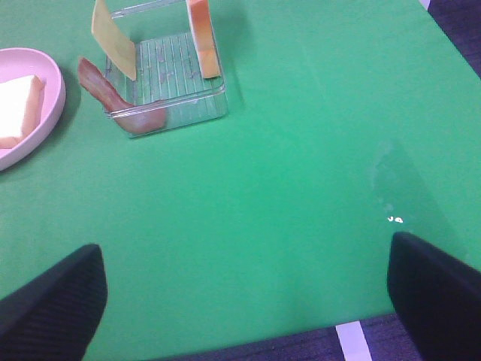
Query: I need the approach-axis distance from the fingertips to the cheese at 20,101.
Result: Approximately 359 mm.
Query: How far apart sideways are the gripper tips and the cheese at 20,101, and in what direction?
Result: Left by 257 mm.
